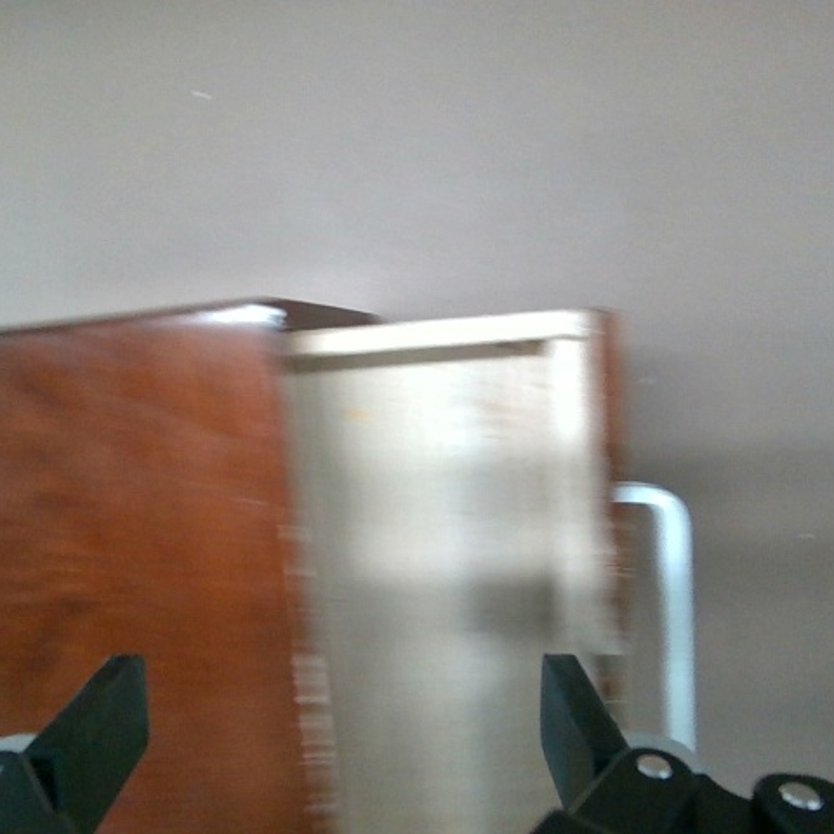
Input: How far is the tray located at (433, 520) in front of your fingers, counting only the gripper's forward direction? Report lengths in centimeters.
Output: 16.7
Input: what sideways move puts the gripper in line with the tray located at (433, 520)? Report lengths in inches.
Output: 1.3 to the right
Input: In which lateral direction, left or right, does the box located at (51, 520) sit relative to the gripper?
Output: left
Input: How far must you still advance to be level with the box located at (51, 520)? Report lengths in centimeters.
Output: 11.5
